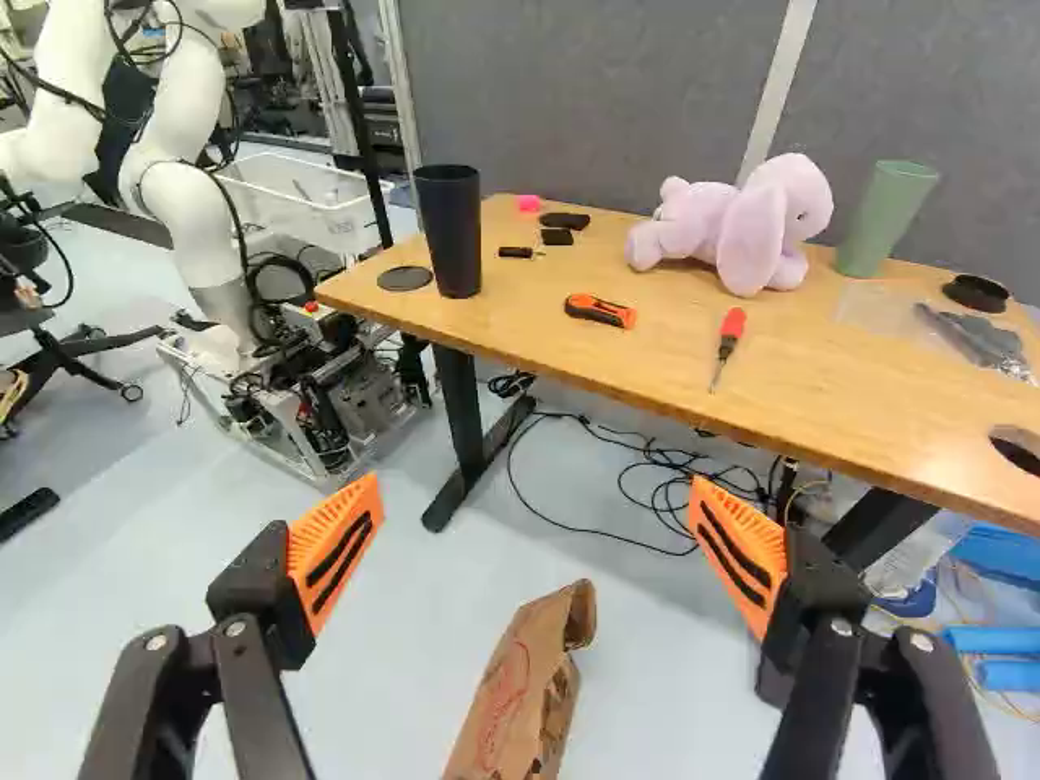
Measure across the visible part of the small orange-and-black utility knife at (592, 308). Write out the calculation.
Actual size ≈ 10.1 cm
Opposite edges: (565, 302), (635, 318)
Apparent size = √((635 − 565)² + (318 − 302)²) = 72 px
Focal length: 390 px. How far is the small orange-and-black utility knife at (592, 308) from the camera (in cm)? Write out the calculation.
Depth = focal length × actual size / apparent size = 390 × 10.1 / 72 = 54.7 cm
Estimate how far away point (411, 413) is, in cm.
130.7
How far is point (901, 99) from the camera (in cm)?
61.3
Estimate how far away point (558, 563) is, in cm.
101.5
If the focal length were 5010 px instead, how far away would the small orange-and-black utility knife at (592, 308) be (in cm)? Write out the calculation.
Depth = focal length × actual size / apparent size = 5010 × 10.1 / 72 = 702.8 cm
